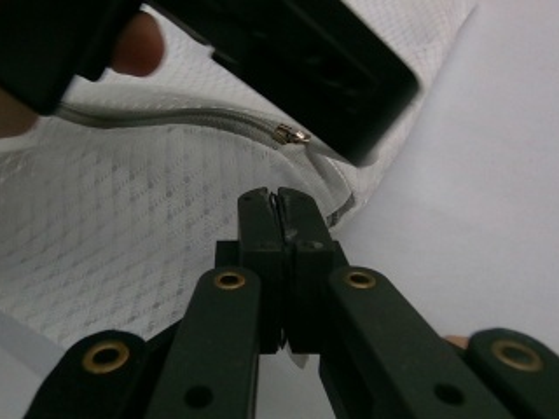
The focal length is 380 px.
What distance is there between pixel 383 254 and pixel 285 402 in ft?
0.22

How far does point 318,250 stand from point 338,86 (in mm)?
33

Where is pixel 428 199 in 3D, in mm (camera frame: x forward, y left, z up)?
(171, -65, 4)

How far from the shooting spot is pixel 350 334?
0.06 metres

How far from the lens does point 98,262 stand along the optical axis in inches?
5.62

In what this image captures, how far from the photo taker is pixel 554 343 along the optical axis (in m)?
0.13

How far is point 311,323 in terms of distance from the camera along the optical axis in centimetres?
7.9

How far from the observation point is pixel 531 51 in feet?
0.85

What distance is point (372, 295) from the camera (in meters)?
0.07

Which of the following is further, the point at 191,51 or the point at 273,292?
the point at 191,51

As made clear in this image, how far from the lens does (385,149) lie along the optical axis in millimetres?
190

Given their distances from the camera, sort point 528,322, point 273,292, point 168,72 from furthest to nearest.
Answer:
point 168,72 → point 528,322 → point 273,292

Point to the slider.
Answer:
[292, 133]

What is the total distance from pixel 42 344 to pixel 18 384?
0.01 m

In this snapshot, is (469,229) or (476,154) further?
(476,154)

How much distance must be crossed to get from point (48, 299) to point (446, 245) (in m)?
0.15

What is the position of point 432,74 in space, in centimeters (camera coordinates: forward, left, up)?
(23.8, -9.3, 8.3)

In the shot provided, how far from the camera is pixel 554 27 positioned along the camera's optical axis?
0.927ft
